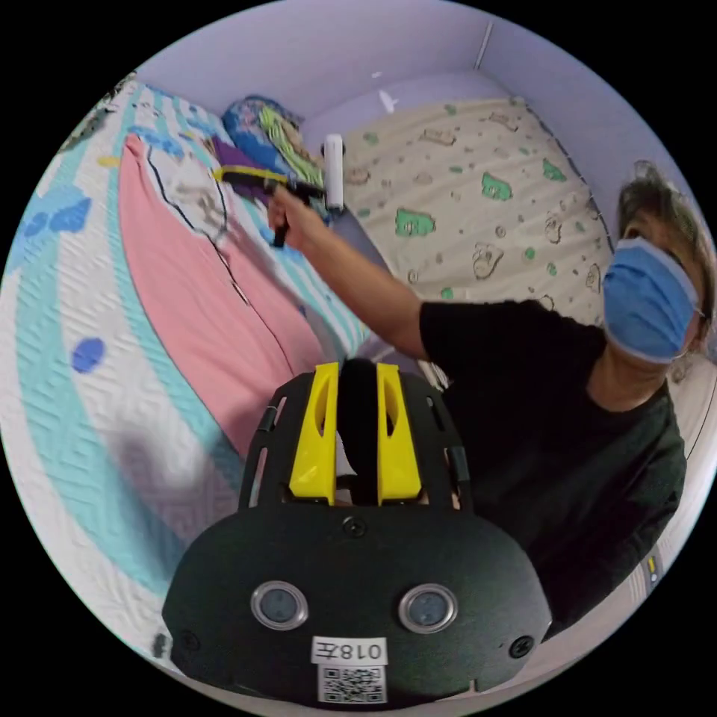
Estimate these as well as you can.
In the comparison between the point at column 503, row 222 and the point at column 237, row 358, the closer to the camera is the point at column 237, row 358.
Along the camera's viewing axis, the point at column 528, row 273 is 135.4 cm out.
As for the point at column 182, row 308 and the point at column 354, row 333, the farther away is the point at column 354, row 333.
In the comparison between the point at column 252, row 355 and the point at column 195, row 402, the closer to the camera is the point at column 195, row 402.
